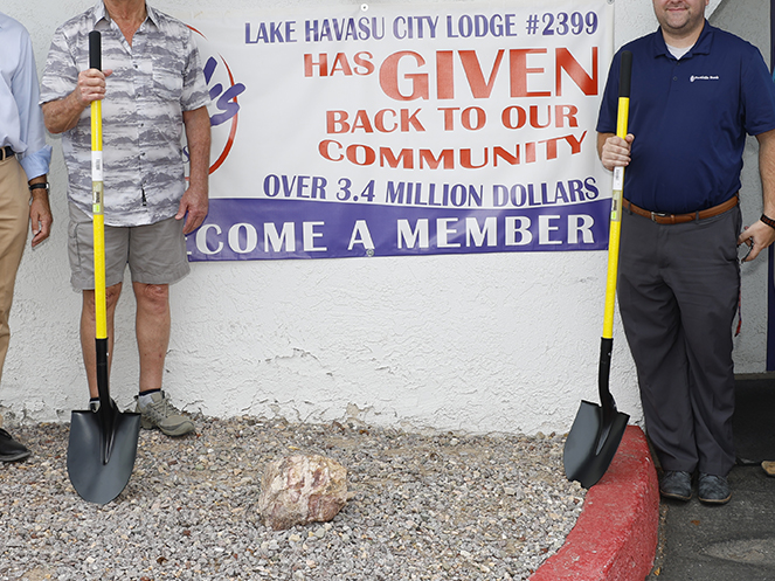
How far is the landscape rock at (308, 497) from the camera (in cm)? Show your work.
Edges: (261, 492), (347, 492)
Actual size ≈ 28.9 cm
Size in pixels = 347 − 261 = 86 px
Focal length ≈ 990 px
Distance from the camera = focal length × actual size / size in pixels = 990 × 28.9 / 86 = 332.7 cm
